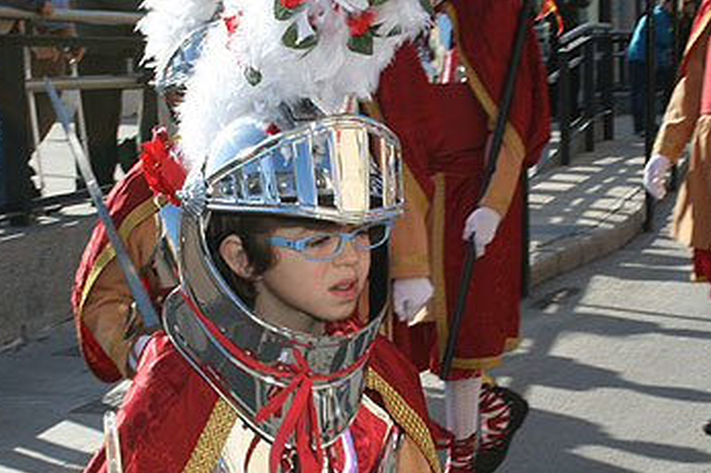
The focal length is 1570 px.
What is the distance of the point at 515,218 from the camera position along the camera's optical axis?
18.0ft

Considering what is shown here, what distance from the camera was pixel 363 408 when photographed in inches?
102

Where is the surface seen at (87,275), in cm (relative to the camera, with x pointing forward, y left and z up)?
(357, 61, -9)

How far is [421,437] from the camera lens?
2602mm

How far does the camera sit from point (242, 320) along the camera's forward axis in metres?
2.43

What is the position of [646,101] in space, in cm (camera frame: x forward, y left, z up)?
(1293, -238, 111)

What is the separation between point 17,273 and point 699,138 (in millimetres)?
3671

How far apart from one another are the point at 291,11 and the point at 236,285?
0.48 metres

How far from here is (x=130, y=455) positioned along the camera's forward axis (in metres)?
2.35

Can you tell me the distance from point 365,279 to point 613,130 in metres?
16.7

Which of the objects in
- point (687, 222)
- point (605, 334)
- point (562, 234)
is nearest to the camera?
point (687, 222)

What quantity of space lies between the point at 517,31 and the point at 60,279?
165 inches

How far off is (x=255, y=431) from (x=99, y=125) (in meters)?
7.60

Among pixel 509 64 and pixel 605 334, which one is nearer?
pixel 509 64

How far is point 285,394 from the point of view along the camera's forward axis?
2.44 meters

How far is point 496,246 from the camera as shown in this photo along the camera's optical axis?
539cm

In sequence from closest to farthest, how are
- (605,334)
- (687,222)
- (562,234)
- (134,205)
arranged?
1. (134,205)
2. (687,222)
3. (605,334)
4. (562,234)

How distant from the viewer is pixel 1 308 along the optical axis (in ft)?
26.5

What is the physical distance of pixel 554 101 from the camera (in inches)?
673

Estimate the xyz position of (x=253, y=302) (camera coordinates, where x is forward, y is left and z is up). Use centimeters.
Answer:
(250, 16, -10)

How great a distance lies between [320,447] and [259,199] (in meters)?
0.41

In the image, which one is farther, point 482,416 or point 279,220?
point 482,416
